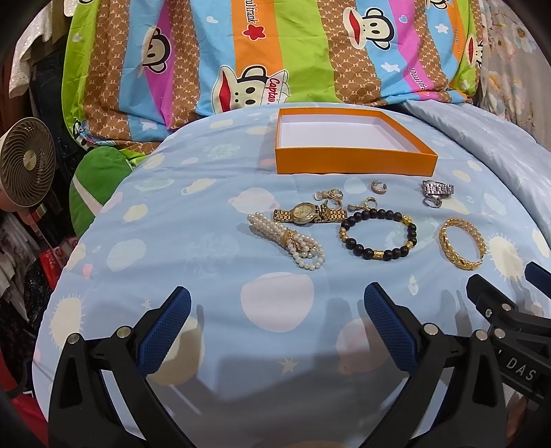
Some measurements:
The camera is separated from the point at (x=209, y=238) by 174 mm.
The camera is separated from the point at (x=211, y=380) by 93 mm.
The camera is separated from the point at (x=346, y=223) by 167 mm.
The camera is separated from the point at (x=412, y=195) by 191 mm.
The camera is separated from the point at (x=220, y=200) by 211 mm.
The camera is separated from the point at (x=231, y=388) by 89 mm.
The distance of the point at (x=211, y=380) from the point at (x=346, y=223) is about 150 mm.
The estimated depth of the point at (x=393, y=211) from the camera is 176 mm.
